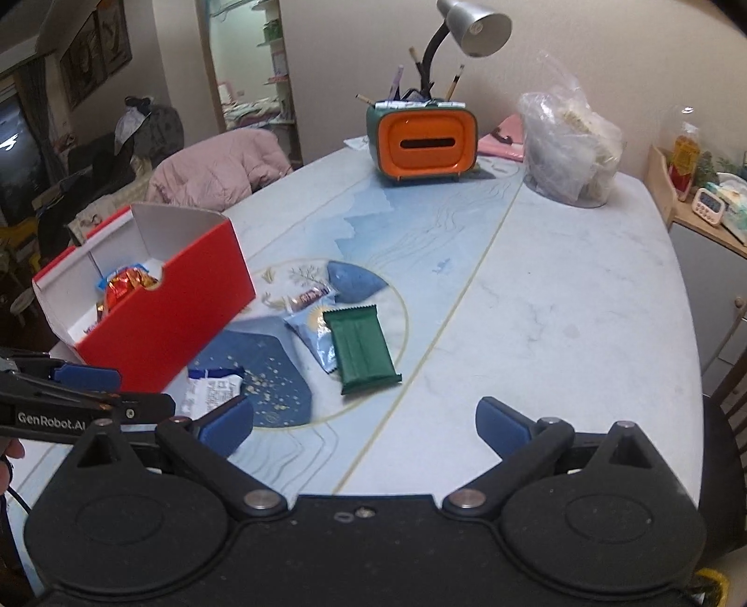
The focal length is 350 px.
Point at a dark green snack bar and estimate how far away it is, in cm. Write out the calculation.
Location: (364, 361)
Opposite edges: (335, 353), (385, 342)
Size in pixels = sqrt((385 - 335)^2 + (353 - 342)^2) = 51 px
Physical size ≈ 4.7 cm
Depth = focal length * physical size / size in pixels = 350 * 4.7 / 51 = 32.3 cm
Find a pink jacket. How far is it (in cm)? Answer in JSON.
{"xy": [214, 173], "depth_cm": 98.9}
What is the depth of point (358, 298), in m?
0.391
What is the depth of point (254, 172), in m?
1.063
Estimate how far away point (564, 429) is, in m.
0.080
